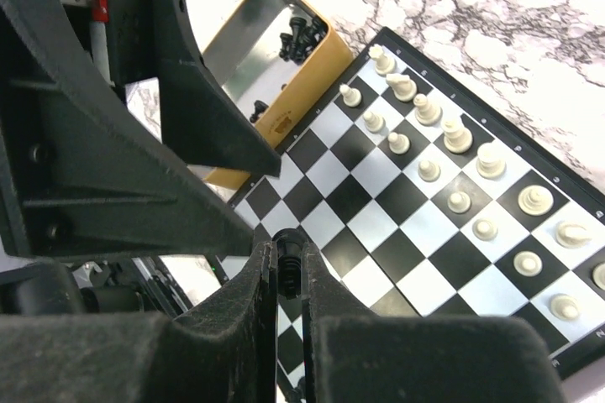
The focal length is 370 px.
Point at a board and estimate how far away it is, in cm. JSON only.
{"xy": [407, 258], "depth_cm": 28.0}
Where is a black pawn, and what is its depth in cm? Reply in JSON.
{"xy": [298, 21], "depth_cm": 36.4}
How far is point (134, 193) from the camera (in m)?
0.133
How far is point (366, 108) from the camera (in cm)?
31.4
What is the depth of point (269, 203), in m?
0.352
